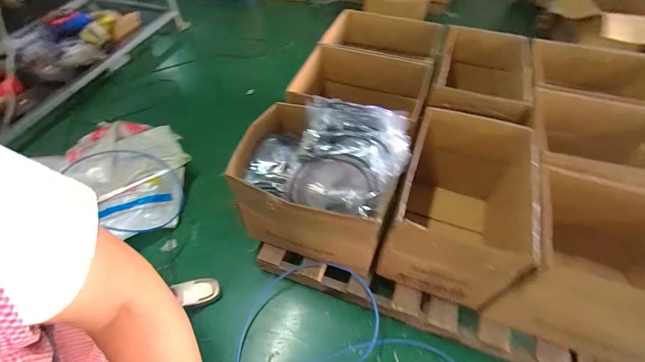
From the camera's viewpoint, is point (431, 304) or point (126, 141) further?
point (126, 141)

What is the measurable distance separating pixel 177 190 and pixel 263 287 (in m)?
0.564

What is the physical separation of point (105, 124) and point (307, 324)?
1459 millimetres

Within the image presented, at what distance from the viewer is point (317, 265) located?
112.6 centimetres

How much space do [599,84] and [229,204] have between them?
1.720m

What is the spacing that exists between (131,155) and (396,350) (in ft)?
4.259

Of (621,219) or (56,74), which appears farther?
(56,74)

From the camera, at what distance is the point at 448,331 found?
3.416 feet

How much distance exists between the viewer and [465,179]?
1.253 metres

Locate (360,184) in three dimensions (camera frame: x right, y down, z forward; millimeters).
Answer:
(109, 11, 889)

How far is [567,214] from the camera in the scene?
1017 mm

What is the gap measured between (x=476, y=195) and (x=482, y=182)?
7.9 cm

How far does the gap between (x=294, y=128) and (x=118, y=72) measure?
71.25 inches

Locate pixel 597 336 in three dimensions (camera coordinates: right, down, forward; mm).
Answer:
(767, 433, 855)

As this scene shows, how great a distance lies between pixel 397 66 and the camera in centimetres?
129.8

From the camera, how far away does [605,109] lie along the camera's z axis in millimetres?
1093

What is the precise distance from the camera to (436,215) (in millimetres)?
1250

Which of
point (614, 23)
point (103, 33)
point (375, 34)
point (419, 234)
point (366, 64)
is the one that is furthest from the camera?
point (103, 33)

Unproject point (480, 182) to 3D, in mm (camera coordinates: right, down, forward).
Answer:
(638, 8, 1239)

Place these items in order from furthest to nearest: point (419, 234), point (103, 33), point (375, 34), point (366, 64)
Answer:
point (103, 33), point (375, 34), point (366, 64), point (419, 234)

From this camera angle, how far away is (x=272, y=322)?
1133 mm

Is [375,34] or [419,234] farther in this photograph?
[375,34]

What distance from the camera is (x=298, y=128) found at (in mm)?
1106
